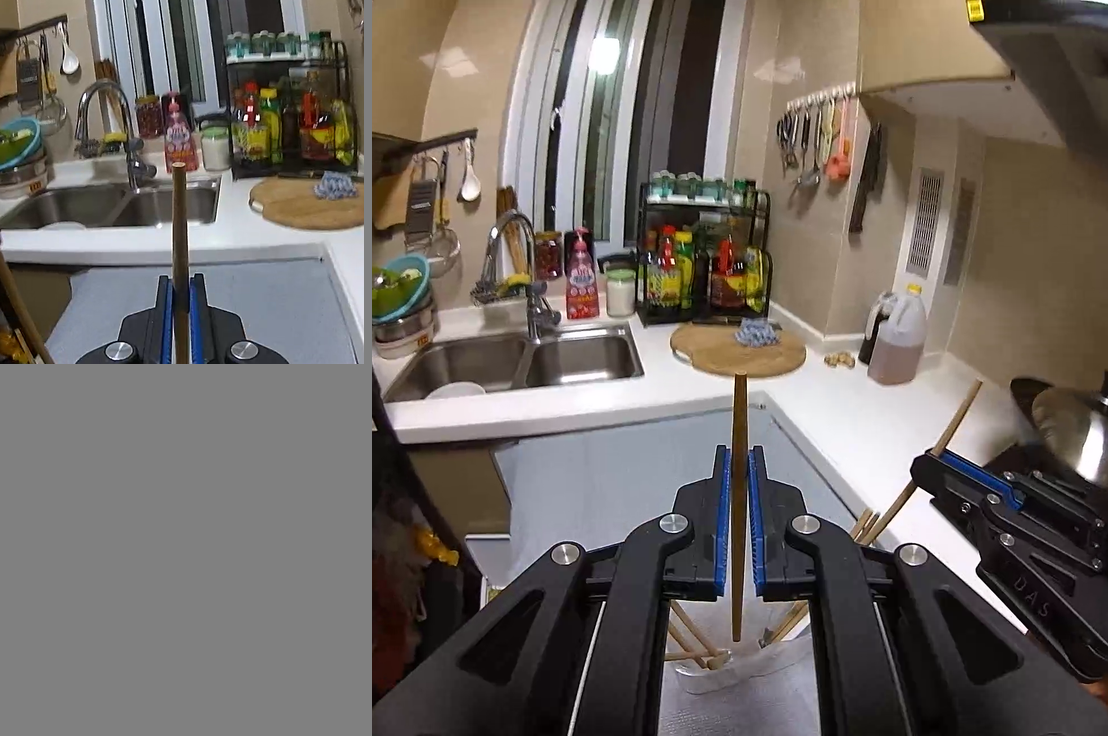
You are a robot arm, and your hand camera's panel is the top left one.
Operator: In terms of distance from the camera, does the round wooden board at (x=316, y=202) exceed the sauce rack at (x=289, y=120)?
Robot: No.
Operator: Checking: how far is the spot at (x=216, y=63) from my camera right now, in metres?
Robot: 1.178 m.
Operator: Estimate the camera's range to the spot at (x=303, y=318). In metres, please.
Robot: 0.481 m.
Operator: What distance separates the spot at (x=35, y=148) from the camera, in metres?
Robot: 1.130 m.
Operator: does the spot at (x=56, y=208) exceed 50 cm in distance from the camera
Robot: Yes.
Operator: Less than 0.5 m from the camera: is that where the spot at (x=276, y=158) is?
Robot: No.
